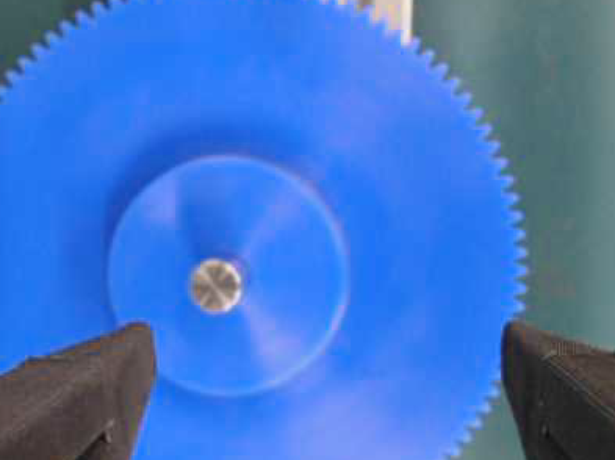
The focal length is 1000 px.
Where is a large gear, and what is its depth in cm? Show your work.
Location: (224, 163)
Endpoints: (33, 55), (450, 454)
Apparent size = √((450 − 33)² + (454 − 55)²) = 577 px
True size ≈ 14.8 cm
Distance from the camera = focal length × true size ÷ apparent size = 1000 × 14.8 ÷ 577 = 25.6 cm
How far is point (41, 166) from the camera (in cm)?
25.3
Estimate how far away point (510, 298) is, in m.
0.26
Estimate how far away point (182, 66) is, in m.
0.25
